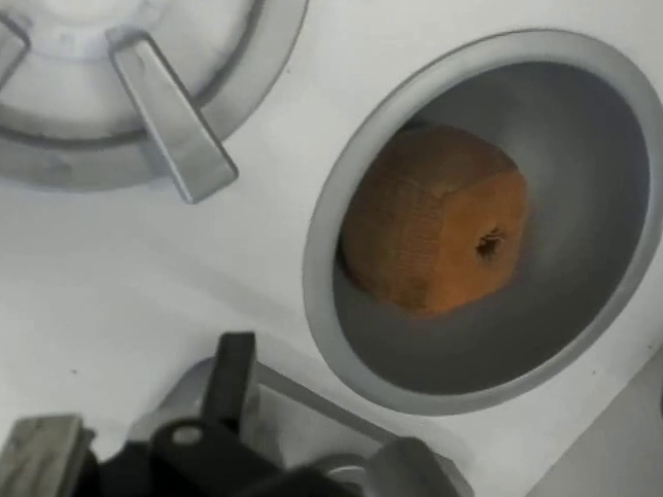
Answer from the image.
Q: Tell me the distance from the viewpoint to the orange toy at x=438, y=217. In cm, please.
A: About 30.1 centimeters from the camera.
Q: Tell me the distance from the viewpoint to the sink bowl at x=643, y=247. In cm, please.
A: About 34.4 centimeters from the camera.
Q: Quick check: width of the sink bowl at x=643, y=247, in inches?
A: Maybe 6.9 inches.
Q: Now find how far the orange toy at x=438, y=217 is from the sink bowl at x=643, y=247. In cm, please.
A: I get 10.9 centimeters.
